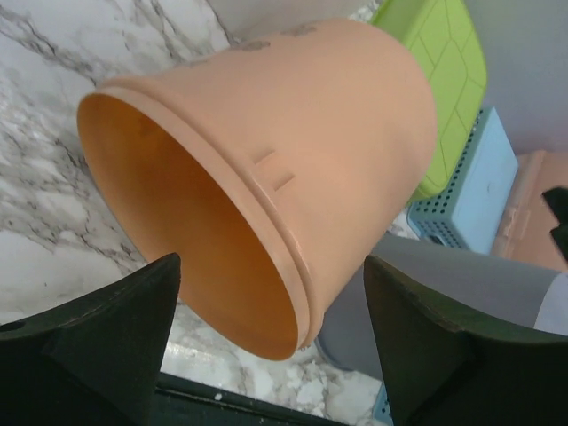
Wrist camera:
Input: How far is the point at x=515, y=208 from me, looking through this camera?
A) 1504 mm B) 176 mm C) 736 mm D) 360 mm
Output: C
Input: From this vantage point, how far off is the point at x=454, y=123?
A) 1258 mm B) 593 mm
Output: B
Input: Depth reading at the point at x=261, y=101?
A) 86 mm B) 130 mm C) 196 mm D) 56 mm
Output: C
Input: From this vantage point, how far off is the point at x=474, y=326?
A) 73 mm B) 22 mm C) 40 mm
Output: A
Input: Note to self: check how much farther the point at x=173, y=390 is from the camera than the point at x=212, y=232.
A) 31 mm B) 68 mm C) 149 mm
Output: B
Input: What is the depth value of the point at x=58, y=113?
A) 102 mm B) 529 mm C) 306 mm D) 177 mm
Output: C
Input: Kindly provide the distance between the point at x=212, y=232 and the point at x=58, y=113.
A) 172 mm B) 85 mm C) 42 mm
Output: A
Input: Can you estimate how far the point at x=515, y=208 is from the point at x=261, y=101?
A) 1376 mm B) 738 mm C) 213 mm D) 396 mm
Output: B
